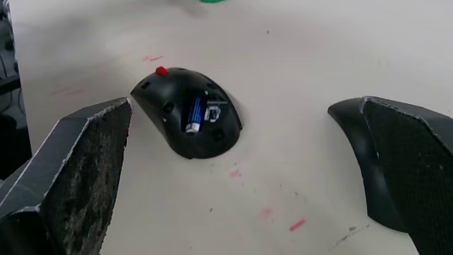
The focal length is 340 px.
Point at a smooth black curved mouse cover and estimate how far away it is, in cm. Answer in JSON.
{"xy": [189, 107], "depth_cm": 25.6}
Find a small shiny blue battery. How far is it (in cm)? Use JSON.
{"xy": [192, 127], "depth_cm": 24.5}
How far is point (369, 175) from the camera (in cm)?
21.0
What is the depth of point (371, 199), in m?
0.200
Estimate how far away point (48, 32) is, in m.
0.423
